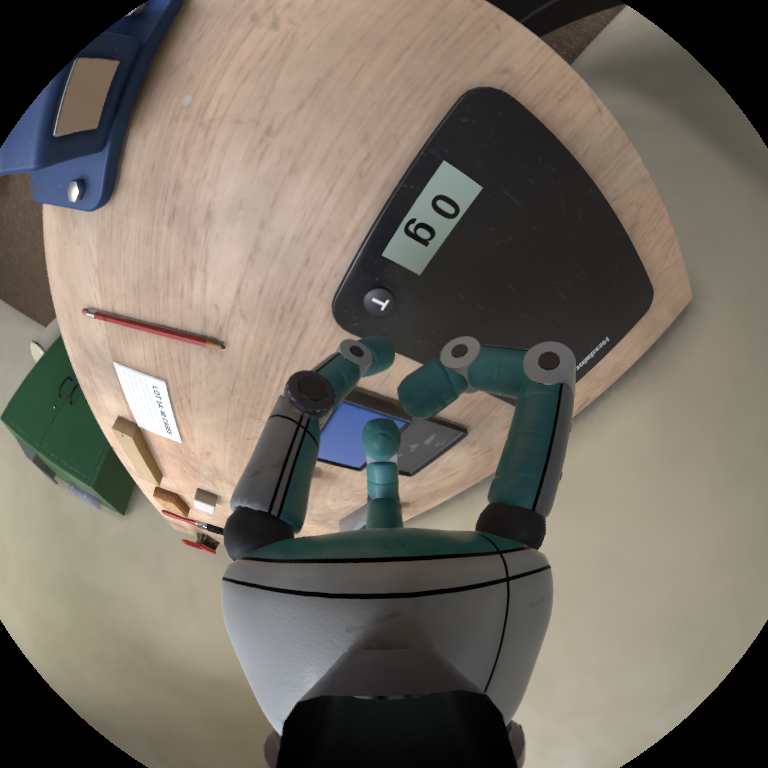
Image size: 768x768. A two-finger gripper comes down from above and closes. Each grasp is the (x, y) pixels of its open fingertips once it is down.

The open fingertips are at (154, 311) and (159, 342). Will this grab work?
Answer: Yes

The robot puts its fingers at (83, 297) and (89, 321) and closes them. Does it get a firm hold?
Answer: No

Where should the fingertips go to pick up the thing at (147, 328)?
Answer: [[140, 310], [145, 336]]

